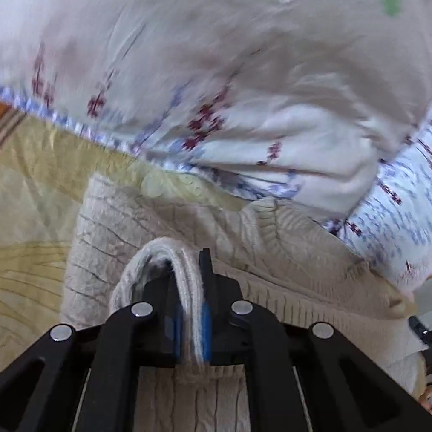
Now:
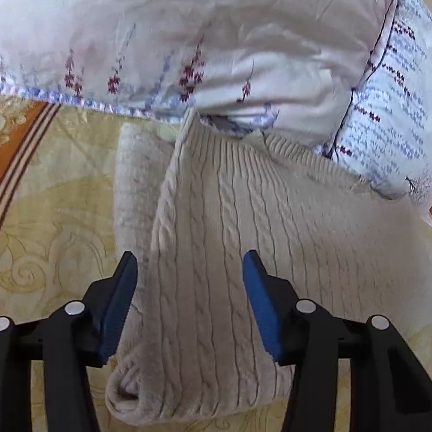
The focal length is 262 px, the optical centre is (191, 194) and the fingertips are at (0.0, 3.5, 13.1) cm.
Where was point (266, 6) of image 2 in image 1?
[335, 48]
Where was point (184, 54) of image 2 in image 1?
[206, 88]
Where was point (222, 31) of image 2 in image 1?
[268, 66]
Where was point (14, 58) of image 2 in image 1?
out of view
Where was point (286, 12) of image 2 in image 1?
[355, 63]
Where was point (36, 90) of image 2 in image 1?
[0, 87]
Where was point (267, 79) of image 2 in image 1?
[303, 142]
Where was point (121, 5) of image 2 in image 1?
out of view
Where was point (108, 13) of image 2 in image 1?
out of view
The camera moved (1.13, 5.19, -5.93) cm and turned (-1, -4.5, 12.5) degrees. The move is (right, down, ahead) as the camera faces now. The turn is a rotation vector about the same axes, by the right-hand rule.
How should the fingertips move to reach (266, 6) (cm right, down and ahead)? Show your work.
In image 1: (335, 48)
Lens distortion: noticeable, but triangulation still works here
Without the rotation = (335, 48) rotated by (1, 4.5, -12.5) degrees = (326, 4)
Shift in x = 326 − 266 = 60 px
Pixels from centre = 326 − 191 = 135 px
Depth = (focal length × move right − pixels from centre × move ahead) / shift = (262 × 1.13 − 135 × (-5.93)) / 60 = (296.06 − (-800.55)) / 60 = 1096.61 / 60 = 18.3 cm
Right of the camera ≈ 6.7 cm
Down from the camera ≈ -16.8 cm
Offset = (right, down, depth) − fingertips = (6.7, -16.8, 18.3) − (0.0, 3.5, 13.1) = (6.7, -20.3, 5.2) cm
Between the fingers? no
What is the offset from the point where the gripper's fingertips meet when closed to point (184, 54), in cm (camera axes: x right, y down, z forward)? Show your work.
In image 1: (206, 88)
Lens distortion: too large to triangulate
Depth by eye ≈ 19.5 cm
Right of the camera ≈ -0.5 cm
Down from the camera ≈ -11.5 cm
Offset = (right, down, depth) − fingertips = (-0.5, -11.5, 19.5) − (0.0, 3.5, 13.1) = (-0.5, -15.0, 6.4) cm
Between the fingers? no
